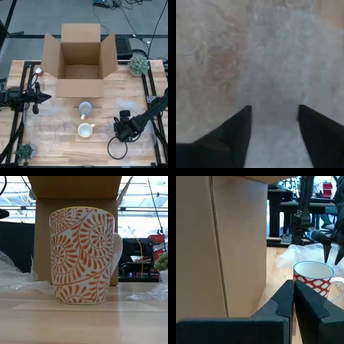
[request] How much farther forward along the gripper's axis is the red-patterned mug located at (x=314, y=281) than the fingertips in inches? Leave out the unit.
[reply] 6.4
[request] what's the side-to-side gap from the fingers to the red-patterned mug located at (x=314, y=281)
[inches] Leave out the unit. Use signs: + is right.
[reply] 2.1
